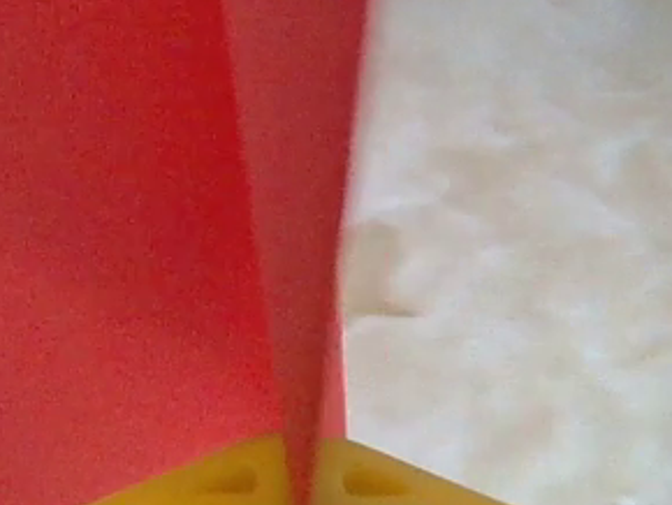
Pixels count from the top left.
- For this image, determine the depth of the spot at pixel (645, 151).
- 0.28 m.
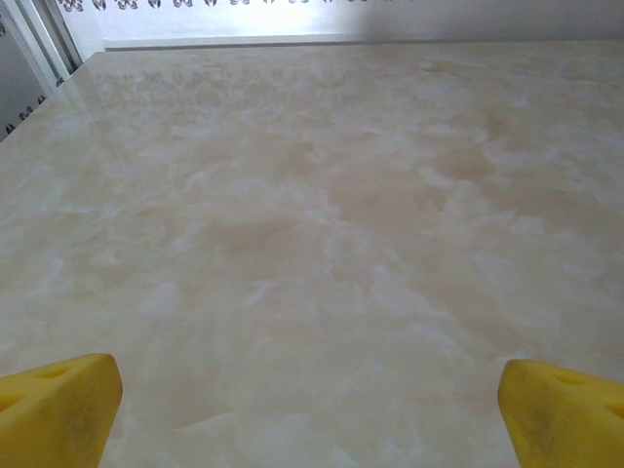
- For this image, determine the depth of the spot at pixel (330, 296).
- 0.19 m.
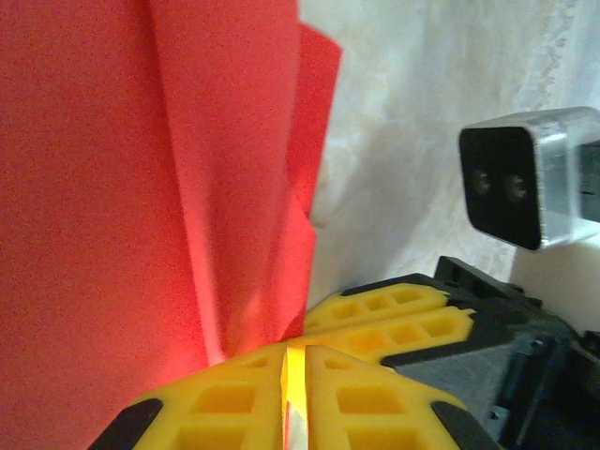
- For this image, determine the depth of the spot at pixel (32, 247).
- 0.07 m.
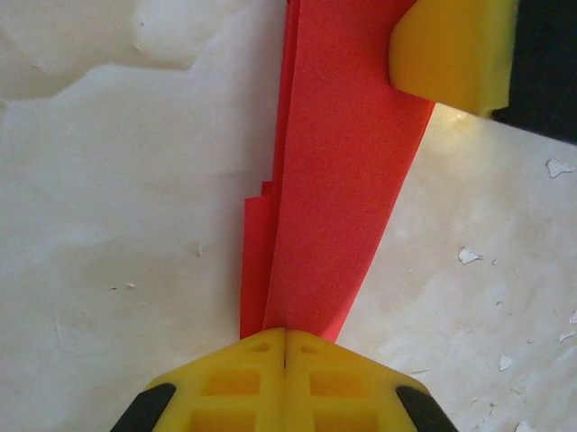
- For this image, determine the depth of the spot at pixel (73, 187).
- 0.07 m.
